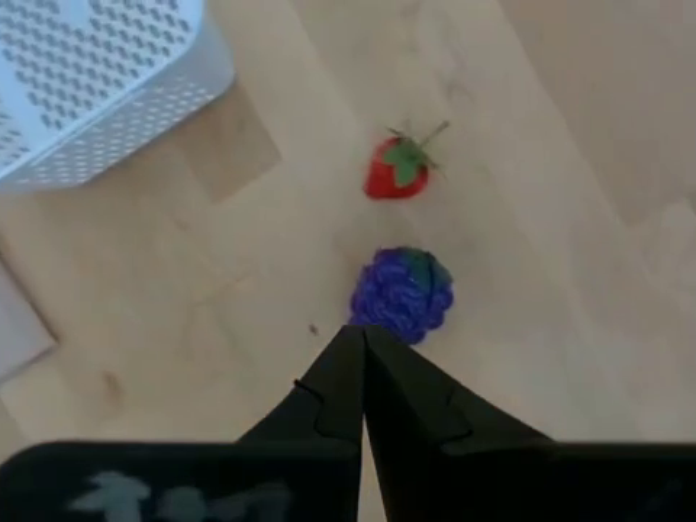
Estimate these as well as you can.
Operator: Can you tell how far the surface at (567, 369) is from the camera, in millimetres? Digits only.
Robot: 281
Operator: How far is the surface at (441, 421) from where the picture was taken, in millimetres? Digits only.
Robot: 63
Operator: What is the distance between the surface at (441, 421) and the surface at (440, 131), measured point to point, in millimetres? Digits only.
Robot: 234
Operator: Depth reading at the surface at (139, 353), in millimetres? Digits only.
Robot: 286
